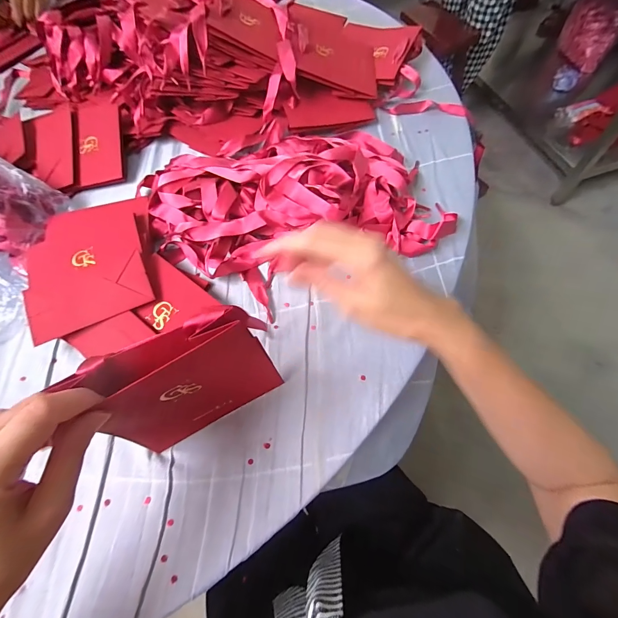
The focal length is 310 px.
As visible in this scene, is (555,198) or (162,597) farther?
(555,198)

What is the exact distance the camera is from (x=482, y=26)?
1.229m

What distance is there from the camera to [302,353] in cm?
34.4

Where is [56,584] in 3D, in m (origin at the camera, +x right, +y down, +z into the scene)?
(-0.218, 0.238, 0.271)

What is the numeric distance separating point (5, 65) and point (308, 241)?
90.3 cm

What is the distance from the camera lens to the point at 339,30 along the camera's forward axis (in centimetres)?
57.2

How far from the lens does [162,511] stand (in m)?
0.288

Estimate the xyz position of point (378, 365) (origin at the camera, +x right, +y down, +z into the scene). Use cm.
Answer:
(7.3, 6.0, 33.1)

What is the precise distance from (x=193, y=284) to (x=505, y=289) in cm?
136.5

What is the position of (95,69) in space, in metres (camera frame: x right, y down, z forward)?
(-0.363, -0.407, 0.534)

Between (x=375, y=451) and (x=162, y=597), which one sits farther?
(x=375, y=451)

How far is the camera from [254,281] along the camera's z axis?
0.382m

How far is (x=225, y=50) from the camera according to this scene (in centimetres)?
45.3

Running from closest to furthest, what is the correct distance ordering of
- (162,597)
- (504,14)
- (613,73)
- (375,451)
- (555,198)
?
(162,597)
(375,451)
(504,14)
(555,198)
(613,73)

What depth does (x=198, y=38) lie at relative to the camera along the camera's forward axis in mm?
429

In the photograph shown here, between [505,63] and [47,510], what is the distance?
112.11 inches

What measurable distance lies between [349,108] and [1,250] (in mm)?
525

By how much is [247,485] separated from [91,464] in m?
0.154

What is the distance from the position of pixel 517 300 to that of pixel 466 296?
0.222 m

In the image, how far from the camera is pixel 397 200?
0.405 metres

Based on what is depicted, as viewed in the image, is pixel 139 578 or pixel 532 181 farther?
pixel 532 181

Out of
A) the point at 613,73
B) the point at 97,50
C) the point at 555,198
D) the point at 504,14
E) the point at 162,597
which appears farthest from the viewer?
the point at 613,73

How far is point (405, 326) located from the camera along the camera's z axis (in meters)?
0.231
